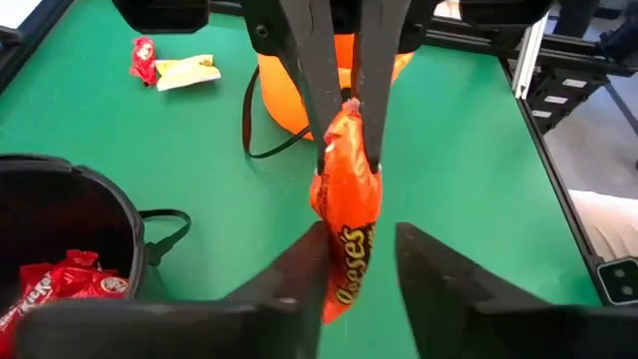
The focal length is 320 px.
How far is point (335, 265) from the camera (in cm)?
10.1
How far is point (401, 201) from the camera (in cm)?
39.1
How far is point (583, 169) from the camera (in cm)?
170.2
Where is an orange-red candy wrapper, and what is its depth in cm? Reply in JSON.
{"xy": [346, 187], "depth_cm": 9.0}
